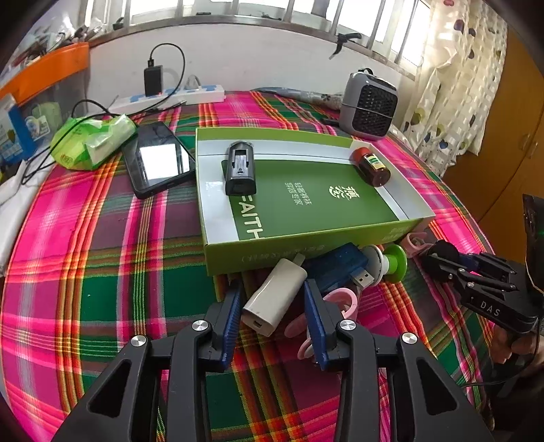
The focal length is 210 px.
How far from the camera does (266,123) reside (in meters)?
0.309

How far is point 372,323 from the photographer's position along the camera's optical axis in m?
0.136

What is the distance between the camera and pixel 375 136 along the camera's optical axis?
1.163 ft

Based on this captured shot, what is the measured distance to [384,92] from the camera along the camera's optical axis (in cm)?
28.3

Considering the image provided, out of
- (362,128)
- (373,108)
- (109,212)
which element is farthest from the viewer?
(362,128)

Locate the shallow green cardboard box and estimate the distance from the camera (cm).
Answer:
(346, 239), 14.6 cm

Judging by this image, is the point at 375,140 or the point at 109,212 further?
the point at 375,140

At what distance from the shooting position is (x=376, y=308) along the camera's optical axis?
0.475ft

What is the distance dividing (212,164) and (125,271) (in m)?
0.134

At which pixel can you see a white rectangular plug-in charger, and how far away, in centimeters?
(273, 298), 10.6 centimeters

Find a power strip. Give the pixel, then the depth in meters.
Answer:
[177,97], 0.329 meters

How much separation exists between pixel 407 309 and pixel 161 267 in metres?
0.205

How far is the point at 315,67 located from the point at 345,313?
2.037 ft

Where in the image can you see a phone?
(157, 163)

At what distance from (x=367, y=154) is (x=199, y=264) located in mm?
245

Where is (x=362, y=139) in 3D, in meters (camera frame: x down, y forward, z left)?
(-0.183, 0.361, -0.183)

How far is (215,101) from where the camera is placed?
0.367 metres

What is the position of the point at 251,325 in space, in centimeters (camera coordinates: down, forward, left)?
(5.2, 10.7, 1.1)

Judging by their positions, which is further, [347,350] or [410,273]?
[410,273]

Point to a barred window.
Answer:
[258,10]

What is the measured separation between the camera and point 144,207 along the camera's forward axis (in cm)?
17.0

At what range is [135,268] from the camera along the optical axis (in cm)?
13.3
